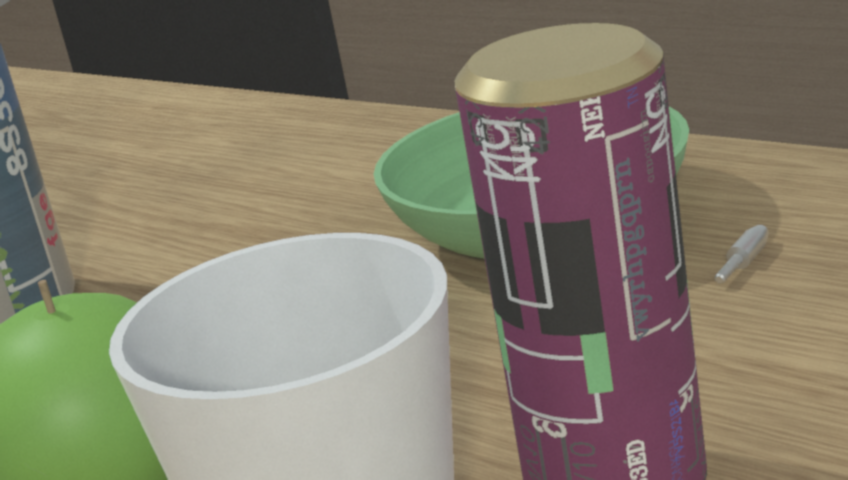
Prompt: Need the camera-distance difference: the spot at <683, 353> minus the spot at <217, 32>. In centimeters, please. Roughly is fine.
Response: roughly -198cm

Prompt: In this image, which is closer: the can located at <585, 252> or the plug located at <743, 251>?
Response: the can

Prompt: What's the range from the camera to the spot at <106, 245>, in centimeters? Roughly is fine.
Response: roughly 64cm

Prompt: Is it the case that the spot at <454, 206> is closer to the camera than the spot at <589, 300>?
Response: no

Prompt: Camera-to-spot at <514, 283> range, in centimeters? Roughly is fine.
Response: roughly 35cm

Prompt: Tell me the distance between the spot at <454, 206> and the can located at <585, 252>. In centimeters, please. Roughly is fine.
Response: roughly 26cm

